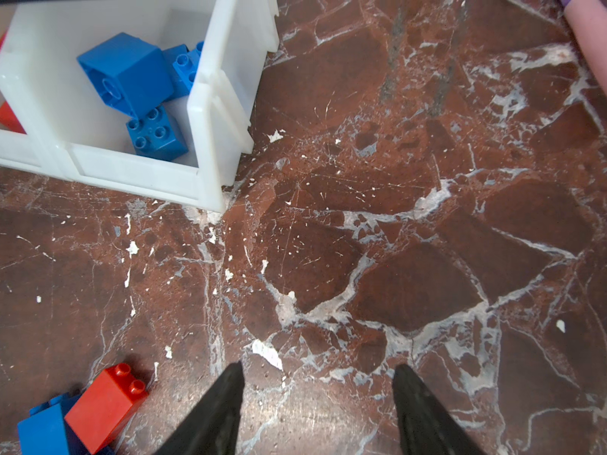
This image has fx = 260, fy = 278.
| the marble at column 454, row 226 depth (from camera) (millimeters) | 191 |
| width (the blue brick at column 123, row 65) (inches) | 2.0 |
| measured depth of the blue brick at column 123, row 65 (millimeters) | 168 |
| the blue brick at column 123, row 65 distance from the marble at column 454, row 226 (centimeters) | 25.2 |
